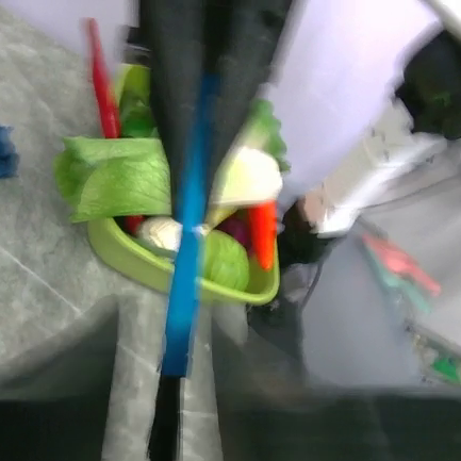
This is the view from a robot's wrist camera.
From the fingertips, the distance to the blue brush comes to 0.017 meters.
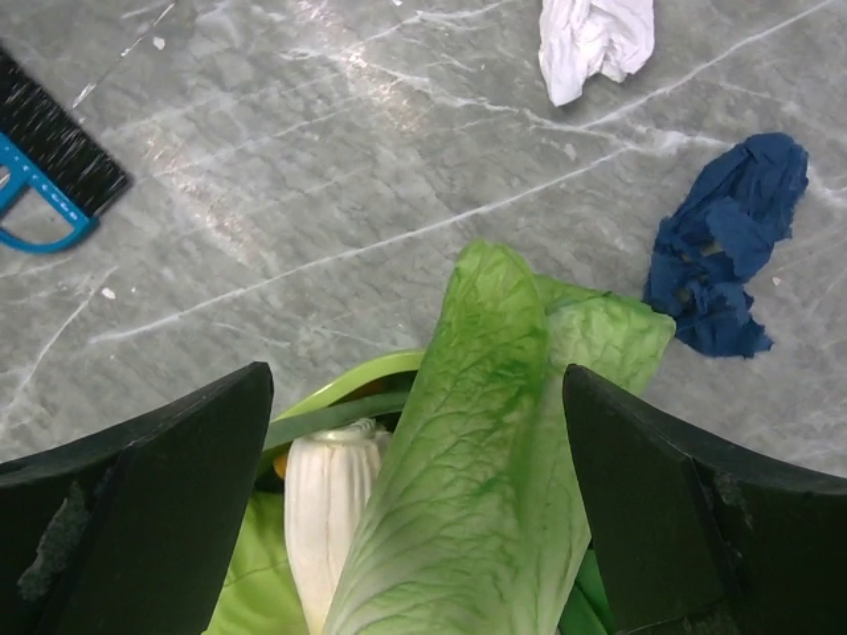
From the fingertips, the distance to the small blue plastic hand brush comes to 0.272 meters.
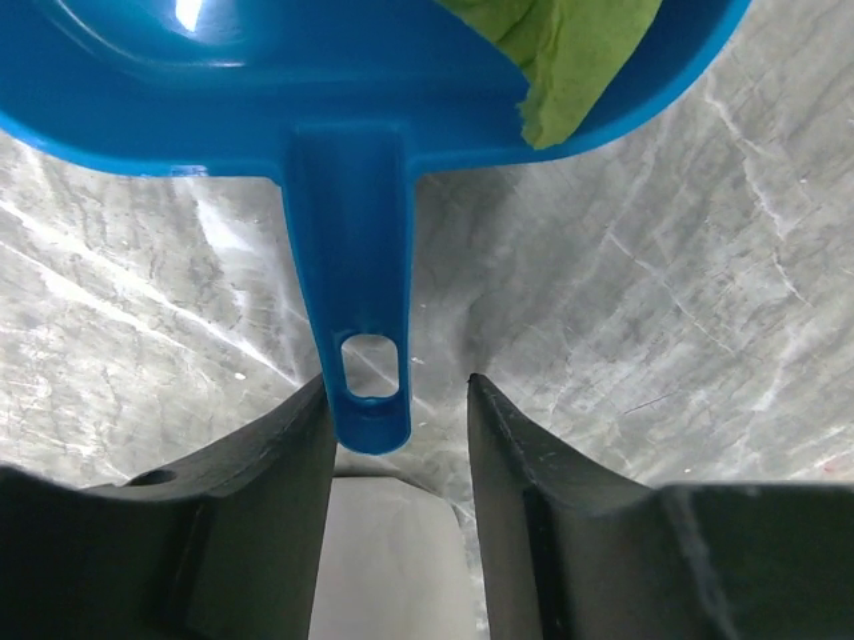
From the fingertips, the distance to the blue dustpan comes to 0.081 meters.
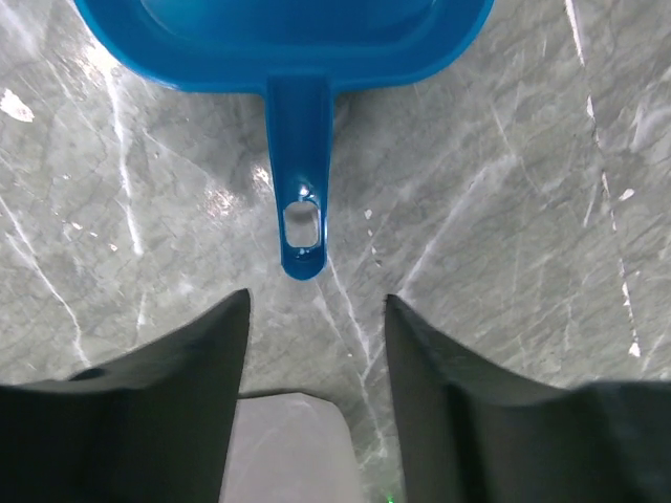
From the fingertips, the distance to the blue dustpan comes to 0.086 meters.
